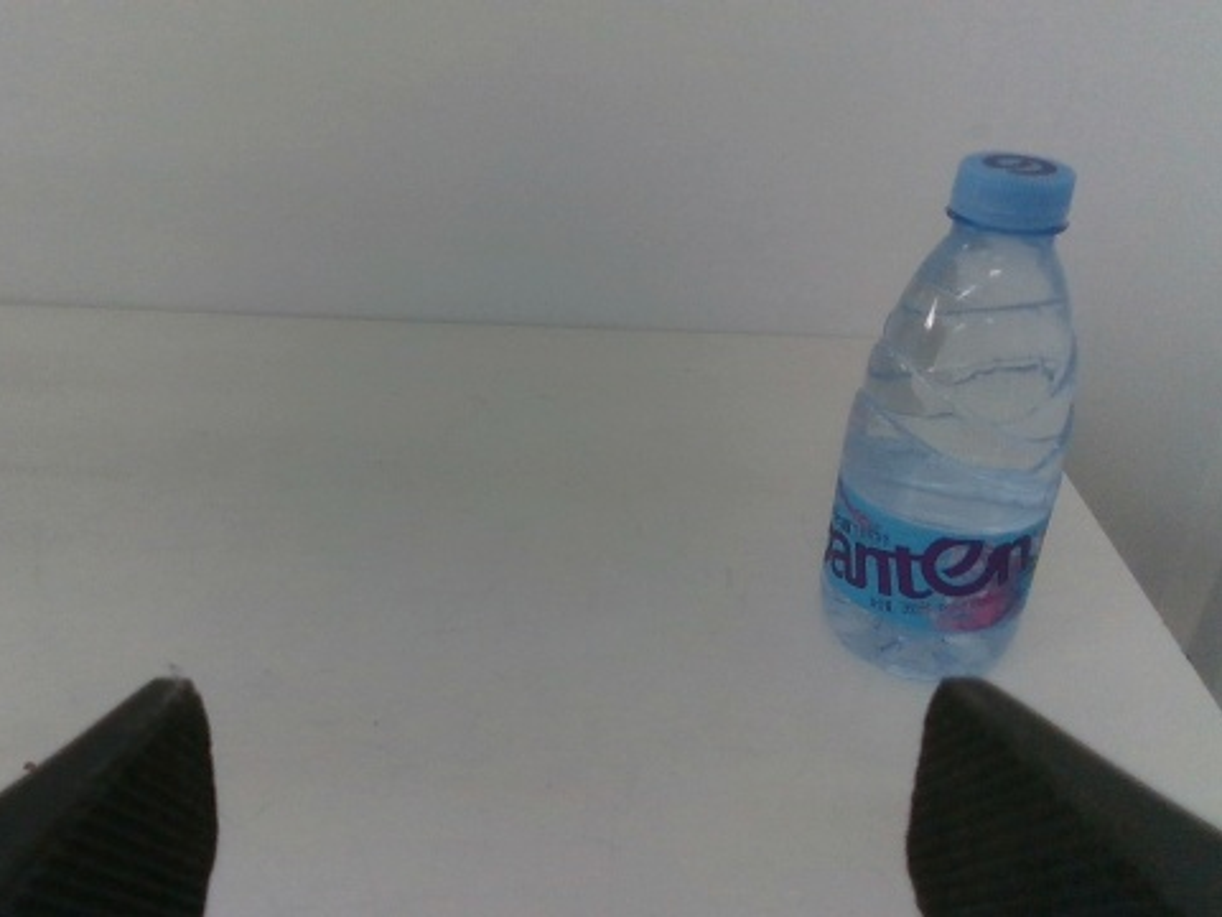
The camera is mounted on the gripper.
Okay, and how long is the bottle?
=> 6.6 inches
Measured side to side, is the bottle larger than 6 inches? (Y/N)
=> N
